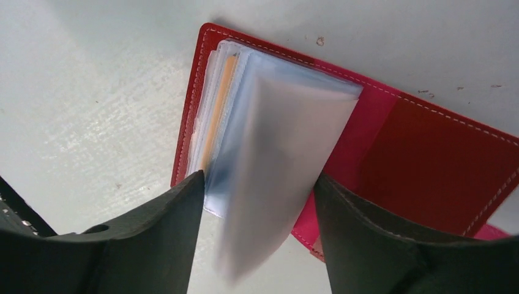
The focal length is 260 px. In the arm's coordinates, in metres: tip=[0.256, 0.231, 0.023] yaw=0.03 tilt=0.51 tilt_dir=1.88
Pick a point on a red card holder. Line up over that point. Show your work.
Red card holder: pixel (422, 160)
Going straight down, the gripper lands at: (258, 177)
Gap right in the image ~ 0.079 m
Gap up in the image ~ 0.021 m
Image right, in the arm's axes = (cos(yaw), sin(yaw)) = (cos(0.03), sin(0.03)) = (1.000, 0.030)
Image up, in the arm's axes = (-sin(yaw), cos(yaw)) = (-0.030, 1.000)
Move = gap right * image right + gap up * image up = 0.079 * (1.000, 0.030) + 0.021 * (-0.030, 1.000) = (0.078, 0.023) m
Target = tip + move = (0.256, 0.231) + (0.078, 0.023) = (0.334, 0.254) m
Distance to move = sqrt(0.078**2 + 0.023**2) = 0.081 m
Already lined up (within 0.02 m)? 0.081 >= 0.02, so no
